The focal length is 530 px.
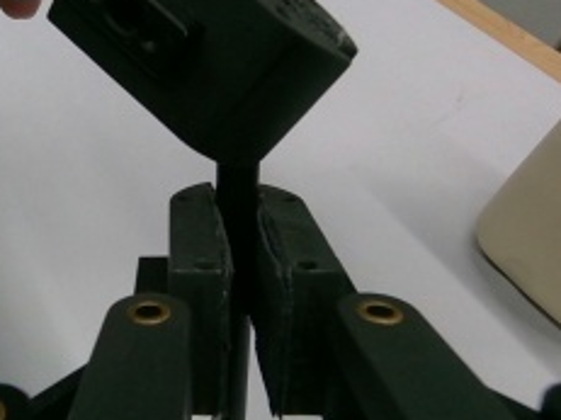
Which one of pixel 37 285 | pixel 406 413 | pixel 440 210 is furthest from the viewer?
pixel 440 210

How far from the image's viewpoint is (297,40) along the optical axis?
0.08 m

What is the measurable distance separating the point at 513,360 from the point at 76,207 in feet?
0.66

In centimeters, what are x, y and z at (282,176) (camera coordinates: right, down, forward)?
(0.0, -1.8, 28.3)

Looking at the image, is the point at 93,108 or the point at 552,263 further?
the point at 93,108

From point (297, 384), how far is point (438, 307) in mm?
186

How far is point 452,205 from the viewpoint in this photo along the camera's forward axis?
1.000ft

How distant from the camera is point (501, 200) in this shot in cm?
26.5

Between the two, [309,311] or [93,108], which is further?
[93,108]

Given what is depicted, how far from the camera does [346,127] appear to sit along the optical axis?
326 mm

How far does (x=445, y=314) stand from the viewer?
25.3 centimetres

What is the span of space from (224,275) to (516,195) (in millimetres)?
211

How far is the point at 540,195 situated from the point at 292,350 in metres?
0.20

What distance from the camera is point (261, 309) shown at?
91 millimetres

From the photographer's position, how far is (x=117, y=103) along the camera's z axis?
0.935 ft

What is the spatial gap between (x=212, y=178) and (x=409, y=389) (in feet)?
0.71

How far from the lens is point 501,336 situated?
254mm

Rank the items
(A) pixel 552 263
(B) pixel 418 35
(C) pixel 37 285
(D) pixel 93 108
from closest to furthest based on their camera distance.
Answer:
(C) pixel 37 285 → (A) pixel 552 263 → (D) pixel 93 108 → (B) pixel 418 35

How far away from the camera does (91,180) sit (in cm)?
24.4

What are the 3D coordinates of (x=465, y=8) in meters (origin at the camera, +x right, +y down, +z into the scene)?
(0.171, -0.191, 0.530)

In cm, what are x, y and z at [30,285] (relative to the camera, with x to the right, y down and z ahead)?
(-10.0, 3.1, 20.0)

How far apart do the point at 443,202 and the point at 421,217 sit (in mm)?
21

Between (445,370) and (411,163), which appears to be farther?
(411,163)
